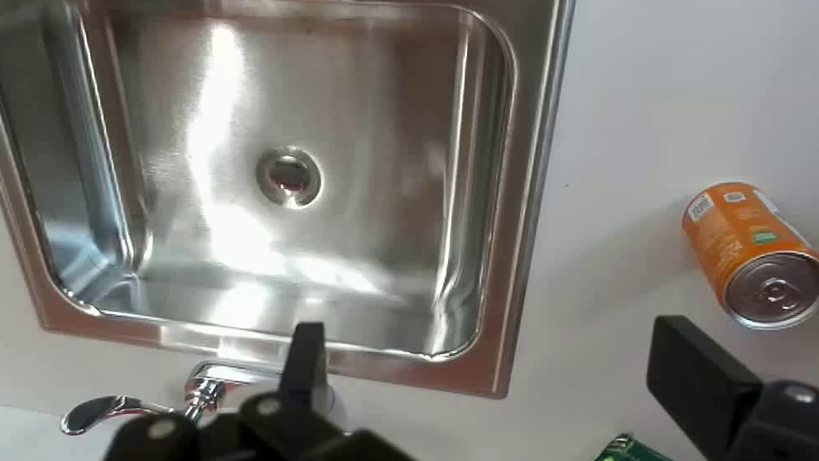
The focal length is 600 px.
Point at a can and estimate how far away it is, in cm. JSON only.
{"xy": [760, 261], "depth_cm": 34.4}
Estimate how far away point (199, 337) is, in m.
0.598
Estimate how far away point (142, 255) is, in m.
0.660
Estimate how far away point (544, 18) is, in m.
0.392
